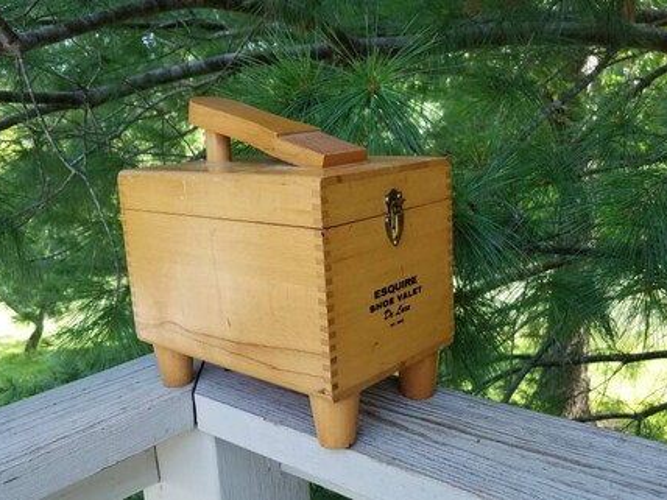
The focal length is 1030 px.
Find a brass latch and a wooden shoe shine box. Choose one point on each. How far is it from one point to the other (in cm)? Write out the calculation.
Brass latch: pixel (395, 215), depth ~ 85.0 cm
Wooden shoe shine box: pixel (293, 260), depth ~ 81.1 cm
Difference across the image ~ 9.1 cm
Depth difference = 85.0 - 81.1 = 3.9 cm
Straight-line distance = sqrt(difference across the image**2 + depth difference**2) = sqrt(9.1**2 + 3.9**2) = 9.9 cm
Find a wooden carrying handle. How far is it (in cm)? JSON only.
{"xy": [267, 134], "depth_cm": 86.9}
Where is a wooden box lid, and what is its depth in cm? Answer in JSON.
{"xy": [281, 186], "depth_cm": 80.7}
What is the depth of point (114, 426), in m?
0.907
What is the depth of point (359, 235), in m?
0.816
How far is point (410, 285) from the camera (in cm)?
87.7
